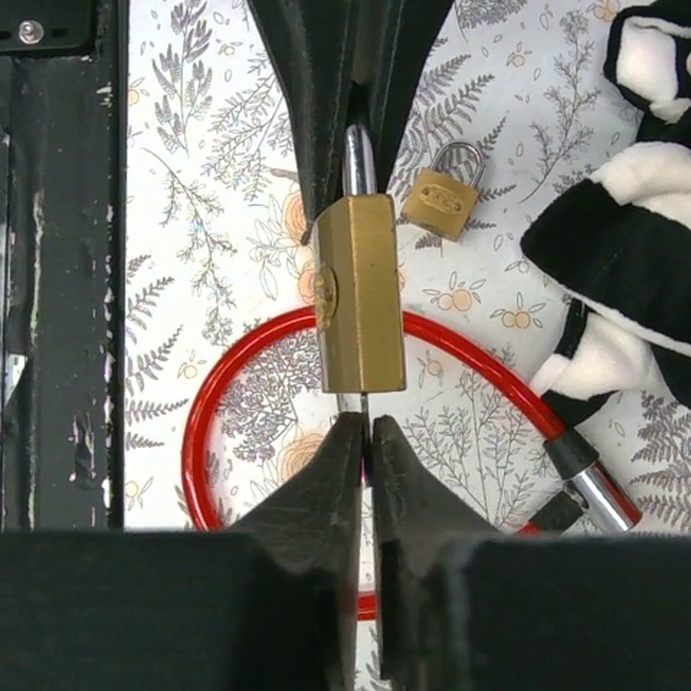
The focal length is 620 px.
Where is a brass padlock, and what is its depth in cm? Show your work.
Location: (439, 205)
Edges: (419, 174), (475, 200)
Size in pixels = sqrt((475 - 419)^2 + (200 - 174)^2) = 62 px
Real size ≈ 3.6 cm
Depth = focal length * real size / size in pixels = 620 * 3.6 / 62 = 36.0 cm
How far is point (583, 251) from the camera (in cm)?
32.7
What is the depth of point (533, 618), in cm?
3.2
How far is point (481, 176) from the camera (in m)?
0.373
